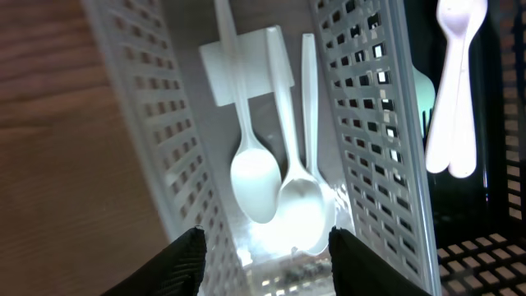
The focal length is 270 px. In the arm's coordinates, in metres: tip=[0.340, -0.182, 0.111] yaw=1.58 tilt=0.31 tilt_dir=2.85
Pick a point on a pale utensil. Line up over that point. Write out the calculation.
Pale utensil: pixel (255, 168)
Where the gripper would land: (250, 166)
Gap right in the image ≈ 0.004 m
Gap up in the image ≈ -0.001 m
Image right, in the arm's axes = (cos(yaw), sin(yaw)) = (cos(1.58), sin(1.58)) = (-0.009, 1.000)
Image up, in the arm's axes = (-sin(yaw), cos(yaw)) = (-1.000, -0.009)
Move = gap right × image right + gap up × image up = 0.004 × (-0.009, 1.000) + (-0.001) × (-1.000, -0.009) = (0.001, 0.004) m
Goal = tip + move = (0.340, -0.182) + (0.001, 0.004) = (0.341, -0.178) m
Length of the move = √(0.001² + 0.004²) = 0.004 m
Lined up before the move (within 0.02 m)? 0.004 < 0.02, so yes
